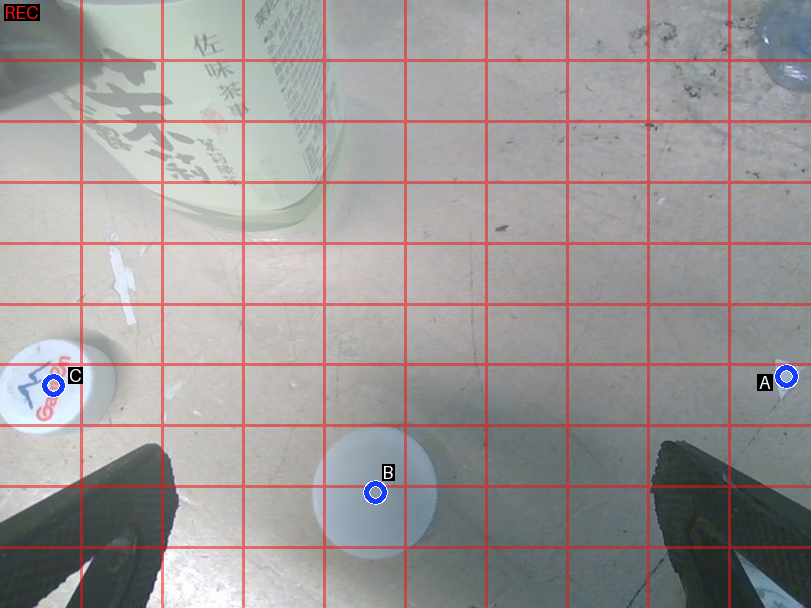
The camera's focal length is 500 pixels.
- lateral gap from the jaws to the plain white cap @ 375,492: left: 1 cm
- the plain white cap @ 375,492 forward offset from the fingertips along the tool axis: 4 cm
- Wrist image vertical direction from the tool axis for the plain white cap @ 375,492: down
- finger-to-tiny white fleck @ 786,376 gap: 16 cm
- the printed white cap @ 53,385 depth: 16 cm
